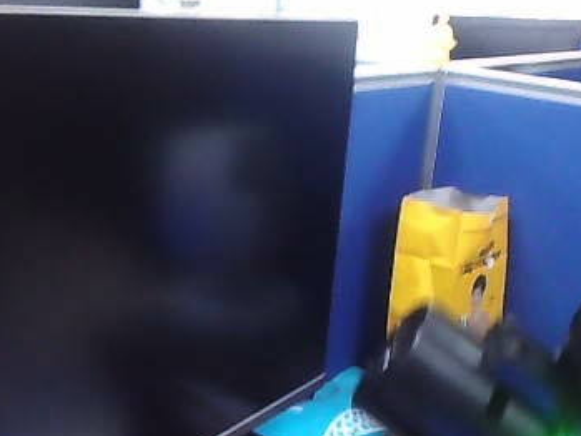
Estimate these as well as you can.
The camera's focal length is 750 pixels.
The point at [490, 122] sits 99 cm from the camera.
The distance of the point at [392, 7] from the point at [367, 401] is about 245 cm.
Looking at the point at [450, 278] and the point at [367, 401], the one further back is the point at [450, 278].
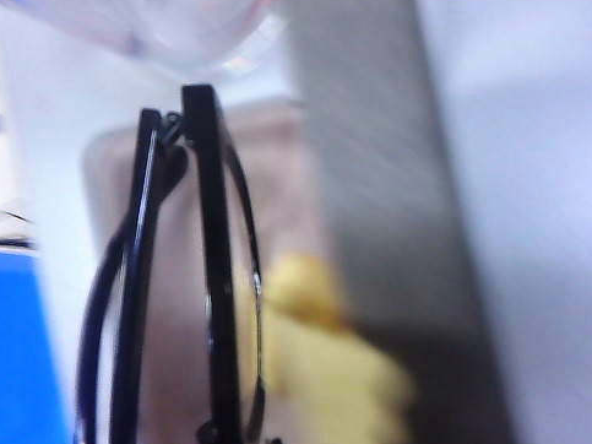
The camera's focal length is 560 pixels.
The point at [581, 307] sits 13 cm from the camera.
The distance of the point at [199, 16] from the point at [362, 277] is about 9 cm.
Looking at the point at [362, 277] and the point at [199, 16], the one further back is the point at [199, 16].
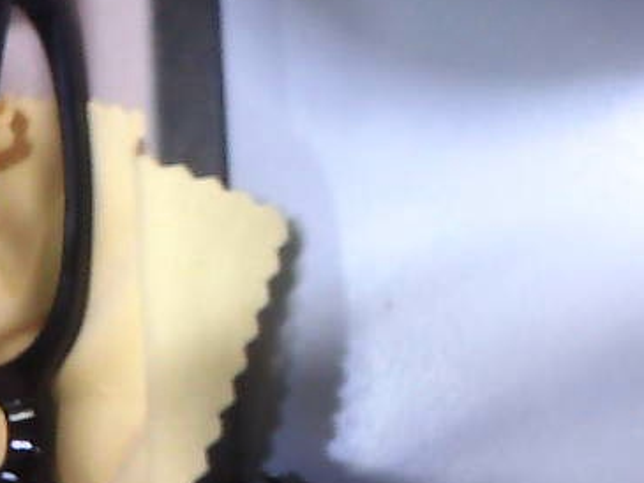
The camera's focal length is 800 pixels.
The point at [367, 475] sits 10 cm from the camera.
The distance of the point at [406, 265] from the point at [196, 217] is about 3 cm.
